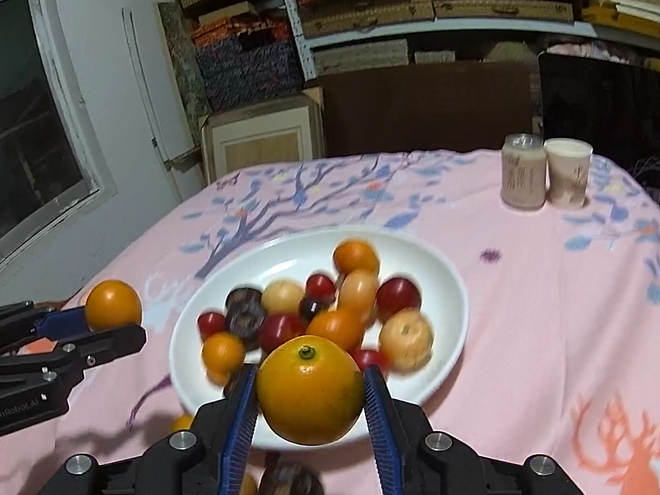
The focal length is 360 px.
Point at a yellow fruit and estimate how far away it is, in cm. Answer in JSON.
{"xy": [308, 384], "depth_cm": 10.2}
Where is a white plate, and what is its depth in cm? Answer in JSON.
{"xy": [292, 257], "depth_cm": 39.5}
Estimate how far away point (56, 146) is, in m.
1.135
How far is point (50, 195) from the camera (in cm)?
115.2
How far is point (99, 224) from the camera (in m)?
1.292
